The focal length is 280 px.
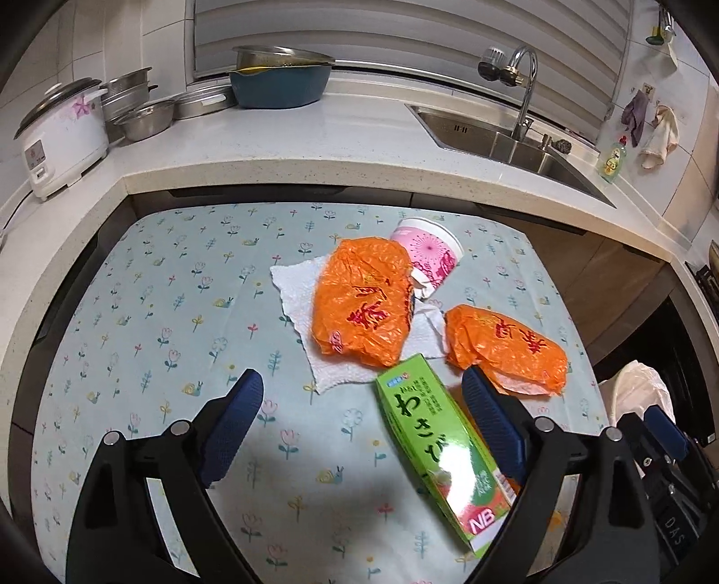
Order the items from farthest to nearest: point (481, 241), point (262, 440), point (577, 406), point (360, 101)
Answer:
point (360, 101), point (481, 241), point (577, 406), point (262, 440)

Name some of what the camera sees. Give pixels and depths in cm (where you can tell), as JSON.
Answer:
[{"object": "rice cooker", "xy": [59, 135]}, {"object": "pink paper cup", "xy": [427, 256], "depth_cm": 28.5}, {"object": "green wasabi box", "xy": [443, 443], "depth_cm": 16.5}, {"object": "white paper towel", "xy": [297, 288], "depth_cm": 27.9}, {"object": "flowered table", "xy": [157, 324], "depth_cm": 23.5}]

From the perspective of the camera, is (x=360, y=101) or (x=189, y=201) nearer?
(x=189, y=201)

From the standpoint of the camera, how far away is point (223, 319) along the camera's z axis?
0.819 feet

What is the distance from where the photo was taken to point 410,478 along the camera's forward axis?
0.564 feet

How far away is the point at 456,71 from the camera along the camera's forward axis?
672 millimetres

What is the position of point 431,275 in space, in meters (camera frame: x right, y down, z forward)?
(0.073, -0.017, 0.278)

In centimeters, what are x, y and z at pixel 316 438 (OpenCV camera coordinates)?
(-3.3, 11.1, 18.8)

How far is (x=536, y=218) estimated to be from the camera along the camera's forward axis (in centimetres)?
41.8

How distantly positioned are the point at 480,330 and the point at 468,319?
1.8 centimetres

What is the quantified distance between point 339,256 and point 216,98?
2.050 ft

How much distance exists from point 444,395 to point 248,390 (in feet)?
0.465

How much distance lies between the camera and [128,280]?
0.268 m

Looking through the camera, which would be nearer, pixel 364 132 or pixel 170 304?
pixel 170 304

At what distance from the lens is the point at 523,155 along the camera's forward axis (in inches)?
28.79

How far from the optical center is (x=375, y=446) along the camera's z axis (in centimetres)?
18.8

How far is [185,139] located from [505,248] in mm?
613

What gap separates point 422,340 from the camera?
24.7 cm
